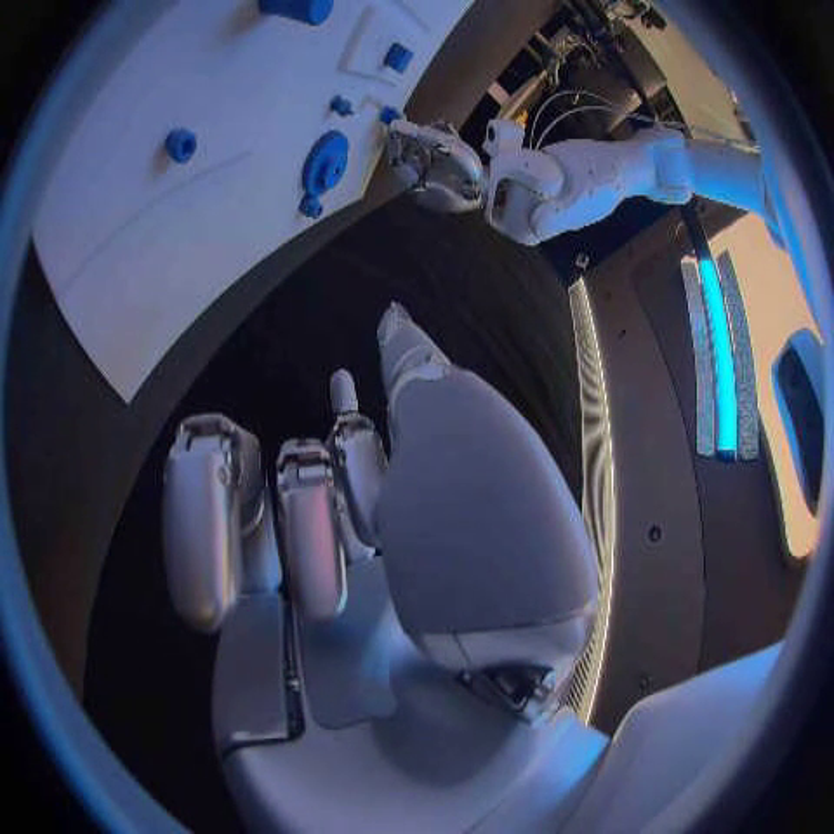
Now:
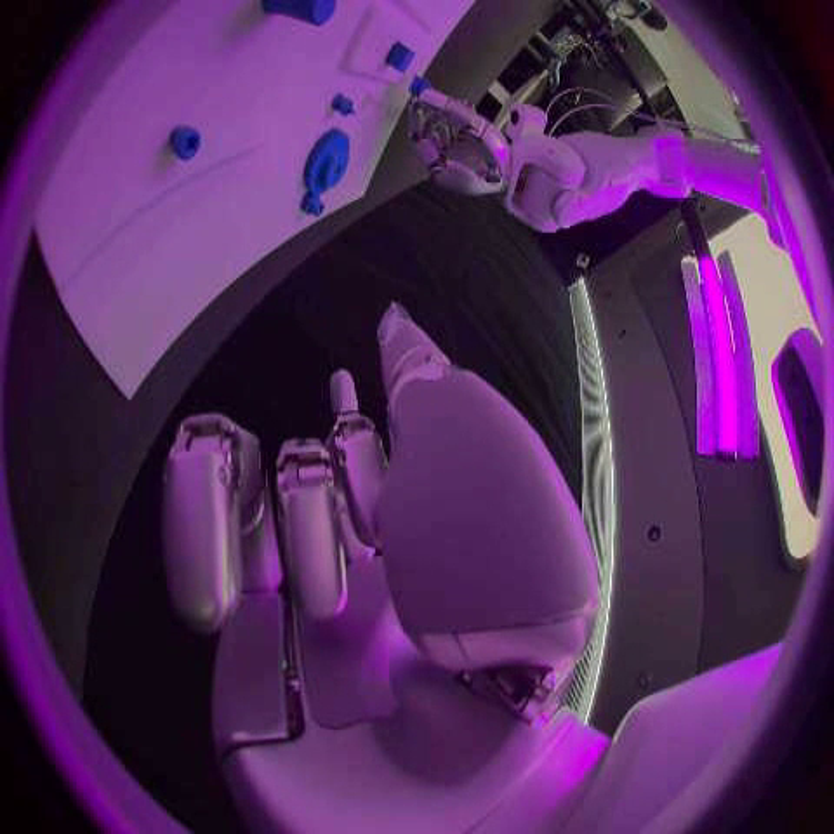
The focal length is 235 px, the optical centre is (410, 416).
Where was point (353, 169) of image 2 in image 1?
[352, 170]
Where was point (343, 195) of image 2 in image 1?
[342, 196]
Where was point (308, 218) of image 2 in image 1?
[307, 219]
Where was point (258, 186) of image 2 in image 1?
[257, 188]
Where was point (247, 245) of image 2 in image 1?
[246, 247]
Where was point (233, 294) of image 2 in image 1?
[233, 295]
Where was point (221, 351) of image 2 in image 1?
[220, 353]
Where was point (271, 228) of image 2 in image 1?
[271, 230]
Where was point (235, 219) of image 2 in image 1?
[234, 221]
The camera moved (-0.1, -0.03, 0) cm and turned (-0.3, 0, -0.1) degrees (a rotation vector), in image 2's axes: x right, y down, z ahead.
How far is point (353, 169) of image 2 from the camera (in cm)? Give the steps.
In image 1: (352, 170)
Lens distortion: too large to triangulate
Depth by eye ≈ 24.1 cm
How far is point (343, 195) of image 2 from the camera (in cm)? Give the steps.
In image 1: (342, 196)
Lens distortion: too large to triangulate
Depth by eye ≈ 27.0 cm
